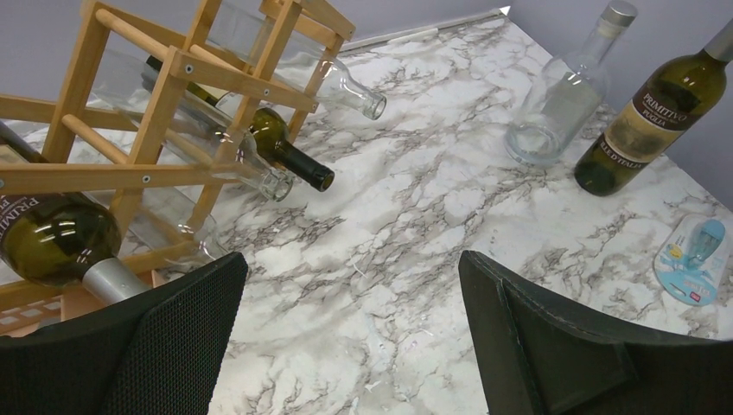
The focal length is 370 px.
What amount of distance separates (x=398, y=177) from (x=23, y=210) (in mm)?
412

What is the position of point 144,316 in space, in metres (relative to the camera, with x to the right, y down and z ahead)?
(-0.050, 0.023, 0.083)

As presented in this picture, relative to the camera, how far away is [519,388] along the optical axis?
0.303ft

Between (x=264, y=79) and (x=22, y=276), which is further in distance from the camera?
(x=264, y=79)

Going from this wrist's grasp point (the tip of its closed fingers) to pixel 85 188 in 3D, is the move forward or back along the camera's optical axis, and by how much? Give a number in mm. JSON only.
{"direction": "forward", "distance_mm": 135}

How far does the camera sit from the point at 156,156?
13.26 inches

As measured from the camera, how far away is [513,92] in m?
0.684

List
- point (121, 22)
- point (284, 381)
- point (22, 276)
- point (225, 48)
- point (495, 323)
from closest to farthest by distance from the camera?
point (495, 323) → point (22, 276) → point (121, 22) → point (284, 381) → point (225, 48)

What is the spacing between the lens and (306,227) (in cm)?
49.6

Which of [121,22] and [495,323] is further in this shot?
[121,22]

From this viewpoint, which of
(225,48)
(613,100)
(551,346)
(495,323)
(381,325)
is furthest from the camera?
(613,100)

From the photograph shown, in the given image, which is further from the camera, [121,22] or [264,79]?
[264,79]

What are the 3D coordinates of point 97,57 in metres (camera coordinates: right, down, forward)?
(-0.256, -0.145, 0.347)

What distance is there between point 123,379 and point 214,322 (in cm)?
4.4

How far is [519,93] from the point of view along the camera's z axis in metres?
0.684

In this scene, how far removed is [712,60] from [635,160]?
133 mm

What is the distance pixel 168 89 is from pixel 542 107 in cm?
46.2

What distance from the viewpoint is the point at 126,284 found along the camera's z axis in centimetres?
27.3

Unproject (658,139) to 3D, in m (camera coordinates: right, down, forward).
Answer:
(0.359, -0.090, 0.461)

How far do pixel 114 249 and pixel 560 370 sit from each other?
1.100 feet

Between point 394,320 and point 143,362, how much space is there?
379mm

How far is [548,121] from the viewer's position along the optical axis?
0.527m

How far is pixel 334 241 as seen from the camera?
0.488 m

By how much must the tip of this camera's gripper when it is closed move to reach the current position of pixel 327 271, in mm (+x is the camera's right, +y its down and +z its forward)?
(-46, 55, 316)

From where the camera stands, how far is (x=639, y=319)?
46.6cm

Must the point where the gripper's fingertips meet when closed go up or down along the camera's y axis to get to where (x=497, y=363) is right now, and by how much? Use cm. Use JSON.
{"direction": "down", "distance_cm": 2.6}

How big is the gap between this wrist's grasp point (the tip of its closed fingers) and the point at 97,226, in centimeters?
25.5
